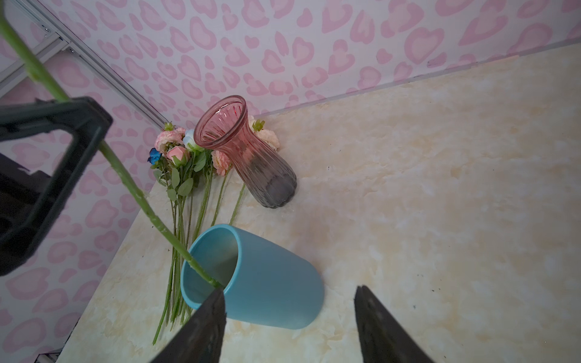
A graduated filter darkens the photo progressively toward its top edge. Which of the thin green stem near column 237, row 207 or the blue vase near column 273, row 290 gets darkened more? Answer: the thin green stem
Would the blue vase near column 273, row 290 have a smaller row number than the thin green stem near column 237, row 207 in an image array where row 0 is the top? Answer: no
If a torch held at the camera lights two identical objects, which ends up lit more strongly, the thin green stem near column 237, row 207 or the blue vase near column 273, row 290? Answer: the blue vase
